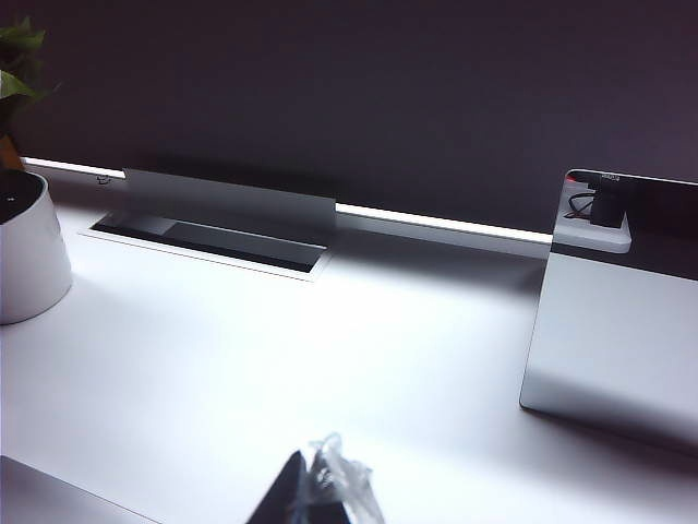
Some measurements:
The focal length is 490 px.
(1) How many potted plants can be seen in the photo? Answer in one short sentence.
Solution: There is one potted plant.
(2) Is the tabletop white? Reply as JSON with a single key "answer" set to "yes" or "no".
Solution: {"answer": "yes"}
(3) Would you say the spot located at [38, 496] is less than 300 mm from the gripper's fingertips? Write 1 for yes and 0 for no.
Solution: 0
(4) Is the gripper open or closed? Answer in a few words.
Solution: It looks closed.
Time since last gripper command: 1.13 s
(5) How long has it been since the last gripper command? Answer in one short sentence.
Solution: It has been 1.13 s since the last gripper command.
